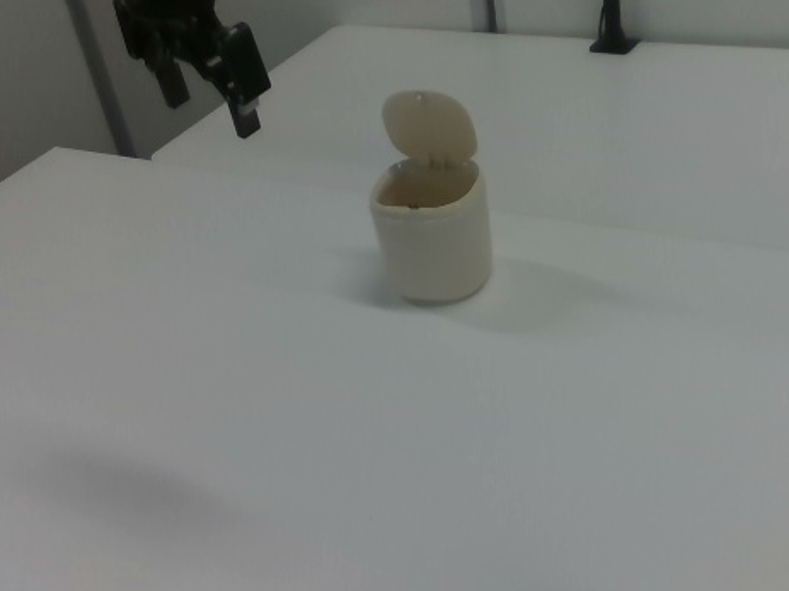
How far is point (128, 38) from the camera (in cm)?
88.6
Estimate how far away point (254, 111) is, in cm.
86.2
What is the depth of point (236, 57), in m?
0.807
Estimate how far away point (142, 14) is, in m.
0.798
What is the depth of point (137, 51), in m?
0.891
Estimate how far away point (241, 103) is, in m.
0.846
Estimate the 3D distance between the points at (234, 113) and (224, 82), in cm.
2.9
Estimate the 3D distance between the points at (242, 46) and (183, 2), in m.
0.055
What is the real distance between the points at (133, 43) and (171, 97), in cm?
5.6
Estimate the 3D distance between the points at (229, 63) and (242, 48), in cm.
1.6
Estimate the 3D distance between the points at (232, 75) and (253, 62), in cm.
2.0
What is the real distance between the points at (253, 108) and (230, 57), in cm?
6.4
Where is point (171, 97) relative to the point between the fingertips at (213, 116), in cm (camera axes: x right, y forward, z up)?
-4.0, 1.1, 1.8
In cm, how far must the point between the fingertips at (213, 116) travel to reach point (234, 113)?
5.7
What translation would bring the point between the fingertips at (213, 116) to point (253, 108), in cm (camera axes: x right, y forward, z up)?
4.3, -4.4, 0.1
